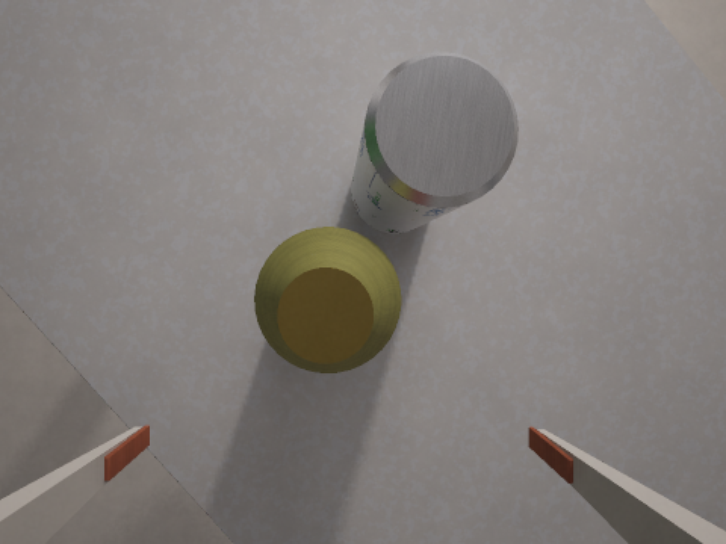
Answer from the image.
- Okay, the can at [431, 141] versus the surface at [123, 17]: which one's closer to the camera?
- the can at [431, 141]
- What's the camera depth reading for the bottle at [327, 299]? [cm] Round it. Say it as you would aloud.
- eleven centimetres
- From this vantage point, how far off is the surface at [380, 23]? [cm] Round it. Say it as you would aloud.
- twenty-six centimetres
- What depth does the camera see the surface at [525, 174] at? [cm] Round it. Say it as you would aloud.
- twenty-seven centimetres
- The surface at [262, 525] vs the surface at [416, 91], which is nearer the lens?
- the surface at [416, 91]
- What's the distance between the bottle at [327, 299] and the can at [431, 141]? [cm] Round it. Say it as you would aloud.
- eight centimetres
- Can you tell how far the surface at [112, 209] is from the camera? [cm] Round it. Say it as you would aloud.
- twenty-five centimetres
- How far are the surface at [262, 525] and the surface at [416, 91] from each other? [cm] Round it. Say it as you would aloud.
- thirty-one centimetres
